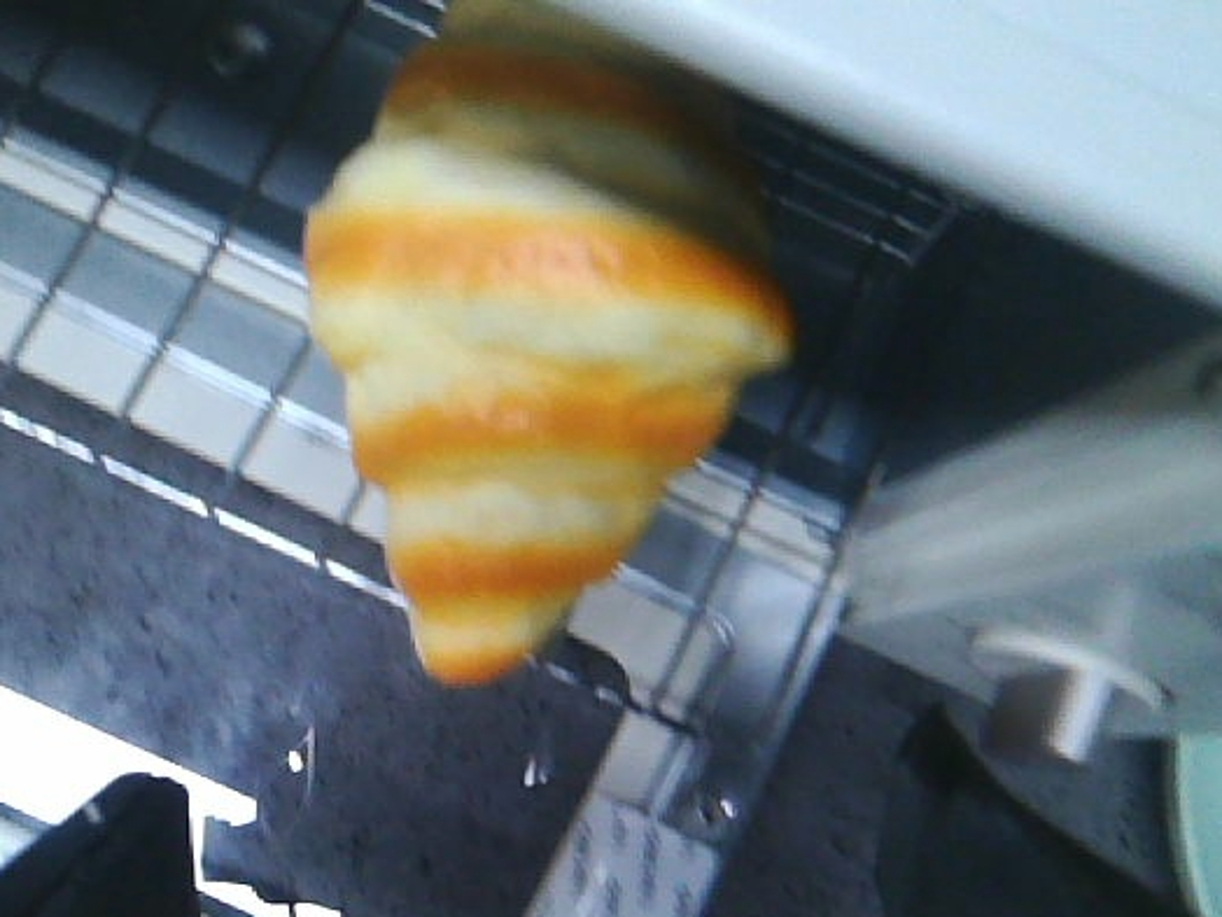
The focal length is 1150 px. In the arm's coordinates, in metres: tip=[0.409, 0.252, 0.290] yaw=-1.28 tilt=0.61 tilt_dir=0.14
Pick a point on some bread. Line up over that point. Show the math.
Bread: pixel (546, 304)
Going straight down, the gripper lands at: (466, 832)
Gap right in the picture ≈ 0.007 m
Gap up in the picture ≈ 0.078 m
Picture right, in the arm's axes = (cos(yaw), sin(yaw)) = (cos(-1.28), sin(-1.28)) = (0.287, -0.958)
Picture up, in the arm's axes = (-sin(yaw), cos(yaw)) = (0.958, 0.287)
Move = gap right × picture right + gap up × picture up = 0.007 × (0.287, -0.958) + 0.078 × (0.958, 0.287) = (0.077, 0.016) m
Target = tip + move = (0.409, 0.252) + (0.077, 0.016) = (0.486, 0.268) m
Length of the move = √(0.077² + 0.016²) = 0.079 m
Lined up to begin with (within 0.02 m)? 0.079 ≥ 0.02, so no
